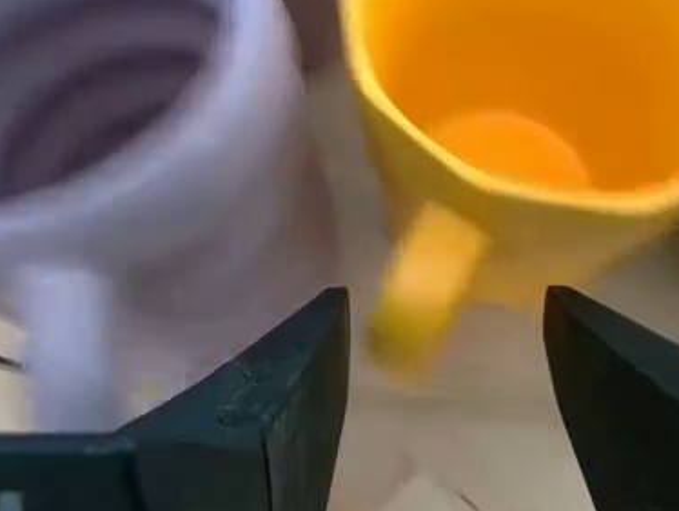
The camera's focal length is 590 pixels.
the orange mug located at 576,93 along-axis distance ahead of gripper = 8.1 centimetres
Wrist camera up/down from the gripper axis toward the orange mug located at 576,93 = up
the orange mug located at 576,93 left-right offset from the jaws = 4.3 centimetres right
